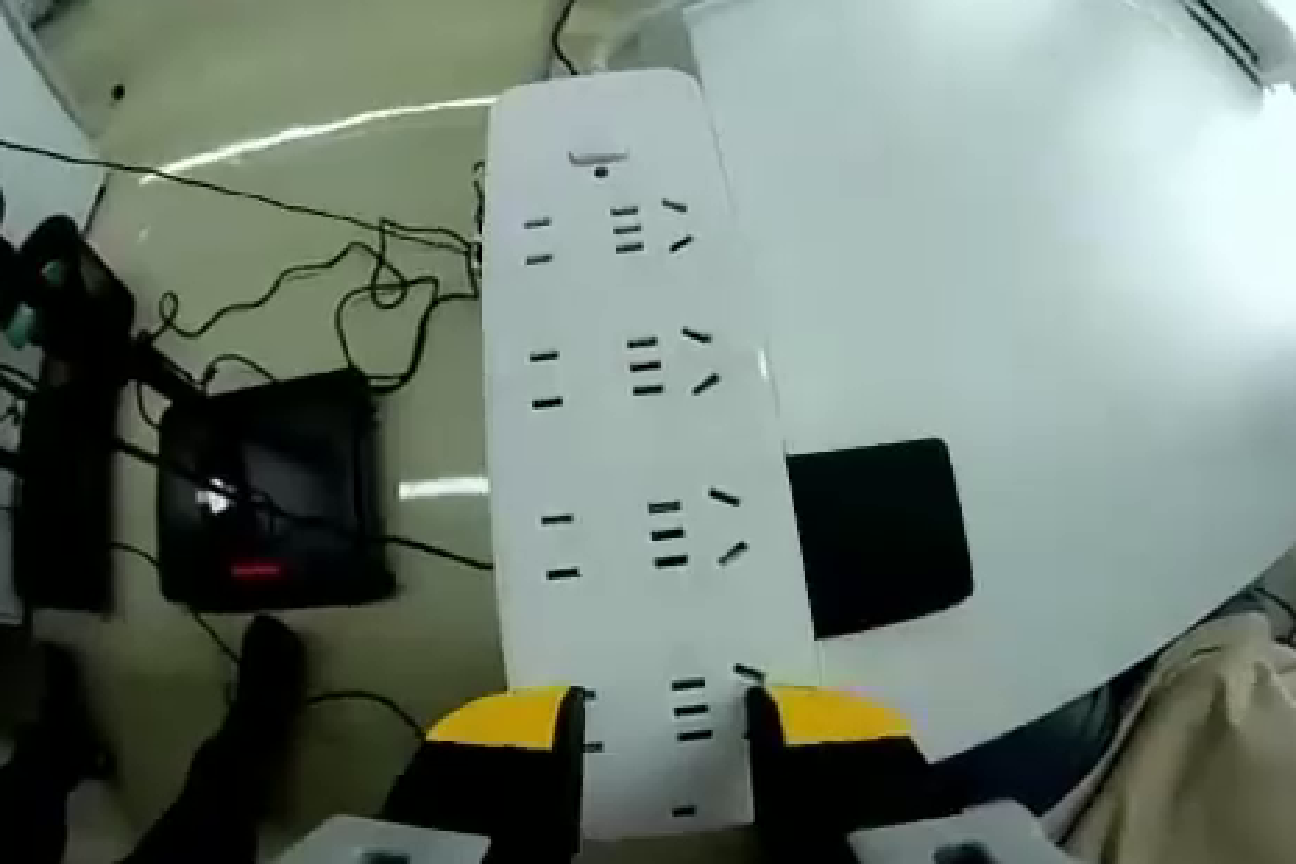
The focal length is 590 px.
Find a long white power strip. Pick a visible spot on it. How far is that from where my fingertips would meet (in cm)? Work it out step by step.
Where the fingertips would meet: at (644, 642), depth ≈ 12.4 cm
Long white power strip: at (631, 419), depth ≈ 14.3 cm
Forward = object depth - fingertip depth = 14.3 - 12.4 = 1.9 cm
Right of the fingertips ≈ -0.3 cm
Down from the fingertips ≈ -5.0 cm
Distance = √(forward² + right² + down²) = √(1.9² + (-0.3)² + (-5.0)²) = 5.4 cm
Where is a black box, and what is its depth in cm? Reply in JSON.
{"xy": [268, 489], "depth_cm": 76.8}
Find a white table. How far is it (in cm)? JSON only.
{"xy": [1063, 168], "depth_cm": 22.3}
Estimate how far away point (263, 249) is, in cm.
95.3
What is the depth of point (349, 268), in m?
0.961
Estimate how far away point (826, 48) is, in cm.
22.2
